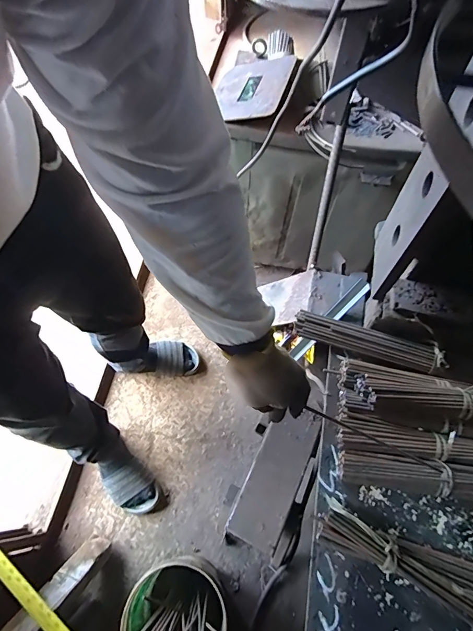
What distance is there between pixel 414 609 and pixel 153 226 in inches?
24.88

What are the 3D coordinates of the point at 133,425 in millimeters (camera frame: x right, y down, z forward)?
(-288, 309, 1000)

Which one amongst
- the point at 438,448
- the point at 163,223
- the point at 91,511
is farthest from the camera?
the point at 91,511

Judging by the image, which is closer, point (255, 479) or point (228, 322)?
point (228, 322)

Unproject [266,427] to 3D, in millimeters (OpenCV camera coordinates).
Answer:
(62, 233, 743)

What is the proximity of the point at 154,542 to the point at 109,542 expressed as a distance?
10.5 cm

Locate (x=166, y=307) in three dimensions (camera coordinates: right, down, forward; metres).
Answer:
(-0.229, -0.025, 1.168)

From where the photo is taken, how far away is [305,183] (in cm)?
88.0

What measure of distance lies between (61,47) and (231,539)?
0.989 metres

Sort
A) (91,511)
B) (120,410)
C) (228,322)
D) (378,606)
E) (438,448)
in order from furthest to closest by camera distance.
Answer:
(120,410) → (91,511) → (438,448) → (378,606) → (228,322)

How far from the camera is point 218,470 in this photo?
950 mm

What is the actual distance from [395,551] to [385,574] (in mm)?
46

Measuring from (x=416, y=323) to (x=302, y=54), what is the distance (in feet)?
2.420

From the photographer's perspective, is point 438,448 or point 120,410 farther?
point 120,410

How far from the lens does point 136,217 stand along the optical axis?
283 millimetres

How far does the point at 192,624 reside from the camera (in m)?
0.701

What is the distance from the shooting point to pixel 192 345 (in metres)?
1.113

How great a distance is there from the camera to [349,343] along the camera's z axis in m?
0.664

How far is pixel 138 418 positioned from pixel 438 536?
746 mm

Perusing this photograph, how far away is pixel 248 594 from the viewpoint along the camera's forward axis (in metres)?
0.829

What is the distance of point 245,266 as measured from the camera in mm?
339

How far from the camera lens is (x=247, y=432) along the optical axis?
988mm

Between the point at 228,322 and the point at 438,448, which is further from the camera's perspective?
the point at 438,448
